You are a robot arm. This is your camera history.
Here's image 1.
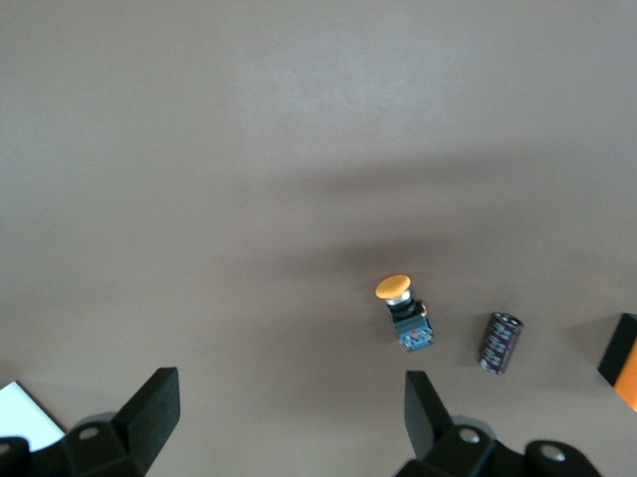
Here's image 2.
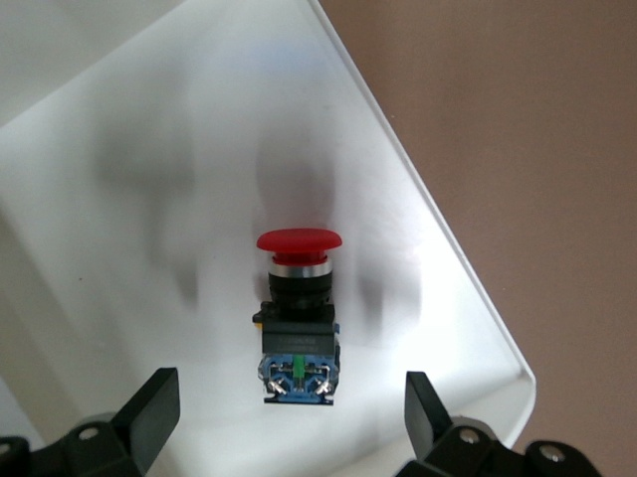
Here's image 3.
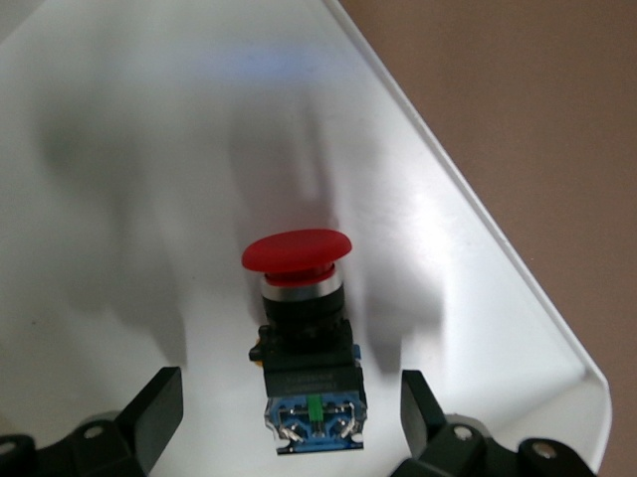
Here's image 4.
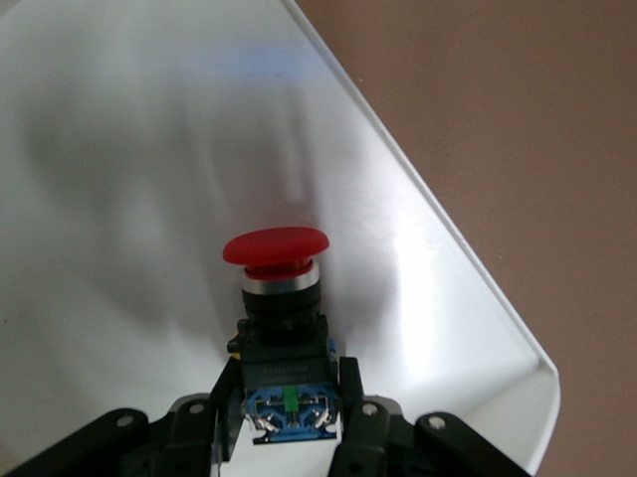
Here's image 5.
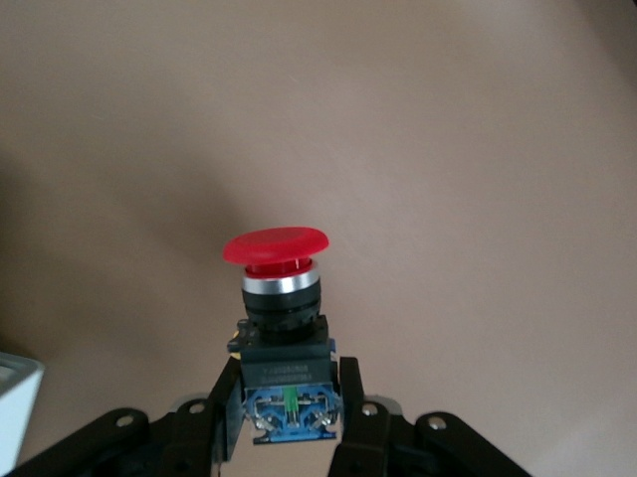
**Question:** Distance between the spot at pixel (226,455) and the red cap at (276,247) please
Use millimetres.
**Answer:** 72

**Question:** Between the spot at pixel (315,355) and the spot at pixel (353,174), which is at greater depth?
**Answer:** spot at pixel (353,174)

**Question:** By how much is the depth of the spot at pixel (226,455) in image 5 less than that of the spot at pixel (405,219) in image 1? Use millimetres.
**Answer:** 278

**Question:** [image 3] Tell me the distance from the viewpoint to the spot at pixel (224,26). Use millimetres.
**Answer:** 146

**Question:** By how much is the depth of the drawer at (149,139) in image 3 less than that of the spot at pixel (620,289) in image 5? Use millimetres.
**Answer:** 215

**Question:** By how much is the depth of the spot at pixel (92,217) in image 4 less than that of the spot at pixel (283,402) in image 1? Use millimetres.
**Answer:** 336

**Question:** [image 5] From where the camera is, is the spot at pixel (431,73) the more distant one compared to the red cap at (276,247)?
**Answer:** Yes

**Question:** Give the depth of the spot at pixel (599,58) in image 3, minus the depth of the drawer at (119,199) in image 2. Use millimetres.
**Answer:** -46

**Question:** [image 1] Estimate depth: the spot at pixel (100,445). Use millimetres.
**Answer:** 107

